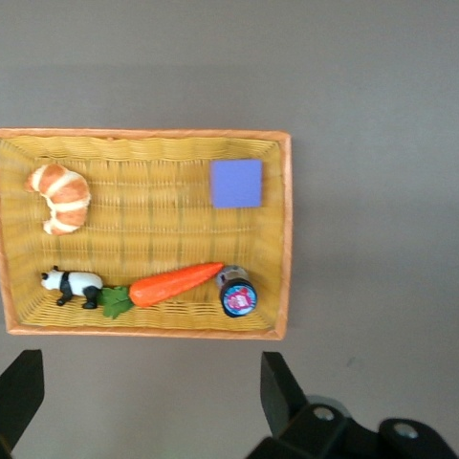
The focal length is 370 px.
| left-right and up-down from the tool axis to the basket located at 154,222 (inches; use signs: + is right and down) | -0.8, -1.8 |
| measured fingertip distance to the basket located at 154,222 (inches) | 15.6 |
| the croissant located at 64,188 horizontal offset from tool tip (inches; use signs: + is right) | -5.5 |
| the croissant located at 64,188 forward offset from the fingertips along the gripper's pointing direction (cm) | 34.3 |
